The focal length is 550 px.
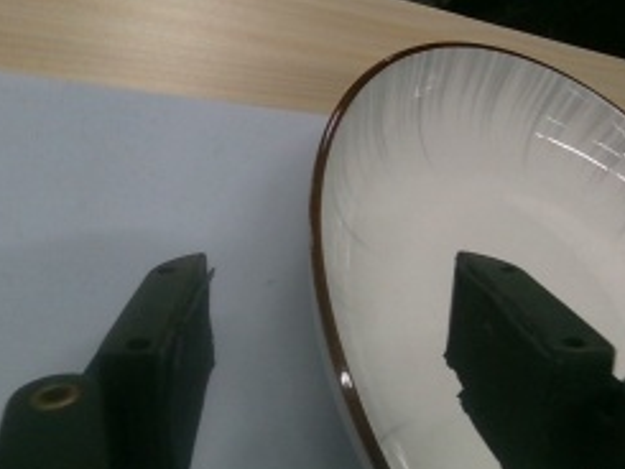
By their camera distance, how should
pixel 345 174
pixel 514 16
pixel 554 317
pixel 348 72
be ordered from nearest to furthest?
pixel 554 317 < pixel 345 174 < pixel 348 72 < pixel 514 16

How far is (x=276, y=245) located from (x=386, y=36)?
156 mm

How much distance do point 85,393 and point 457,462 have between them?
10.0cm

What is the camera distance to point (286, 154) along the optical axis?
160 millimetres

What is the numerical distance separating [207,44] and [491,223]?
0.387ft

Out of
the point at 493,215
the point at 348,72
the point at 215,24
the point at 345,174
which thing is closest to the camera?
the point at 345,174

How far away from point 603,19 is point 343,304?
1.305 meters

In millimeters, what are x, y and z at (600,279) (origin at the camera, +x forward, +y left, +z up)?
(195, -99, -16)

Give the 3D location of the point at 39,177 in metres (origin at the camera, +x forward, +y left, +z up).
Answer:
(0.121, 0.062, 0.013)

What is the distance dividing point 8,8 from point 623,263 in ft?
0.721

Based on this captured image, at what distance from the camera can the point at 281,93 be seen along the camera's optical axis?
8.22 inches

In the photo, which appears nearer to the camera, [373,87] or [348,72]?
[373,87]

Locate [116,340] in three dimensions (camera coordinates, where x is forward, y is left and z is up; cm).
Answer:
(6.7, 2.4, -1.3)

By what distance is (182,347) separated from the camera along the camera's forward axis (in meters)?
0.071

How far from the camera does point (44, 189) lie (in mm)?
120

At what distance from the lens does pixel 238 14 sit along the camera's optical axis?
21.9cm

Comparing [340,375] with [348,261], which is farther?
[348,261]

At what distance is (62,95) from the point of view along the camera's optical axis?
134mm

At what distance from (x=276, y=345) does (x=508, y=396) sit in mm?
61

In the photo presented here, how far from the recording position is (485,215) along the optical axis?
0.184 metres

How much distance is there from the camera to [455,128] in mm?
181

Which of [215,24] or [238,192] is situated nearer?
[238,192]

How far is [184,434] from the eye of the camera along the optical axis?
7.2cm
